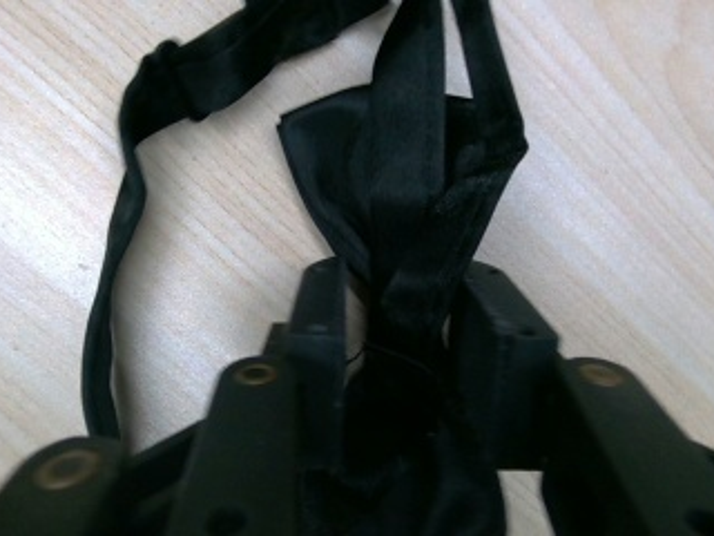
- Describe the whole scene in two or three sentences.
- A black robotic gripper reaches in from the bottom of the view, with its fingers on either side of a bunched piece of dark, slightly shiny fabric. Strap-like lengths of the fabric extend toward the top, and one loops down on the left. Everything is set against a pale surface with a wood-grain pattern.
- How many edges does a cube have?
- 12 edges
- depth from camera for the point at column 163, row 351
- Roughly 11.0 cm
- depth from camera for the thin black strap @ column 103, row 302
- Roughly 10.6 cm
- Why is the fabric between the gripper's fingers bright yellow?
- It isn't yellow; it's black.
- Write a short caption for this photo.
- Black gripper around dark fabric on pale wood grain
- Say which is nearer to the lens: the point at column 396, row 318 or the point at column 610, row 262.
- The point at column 396, row 318
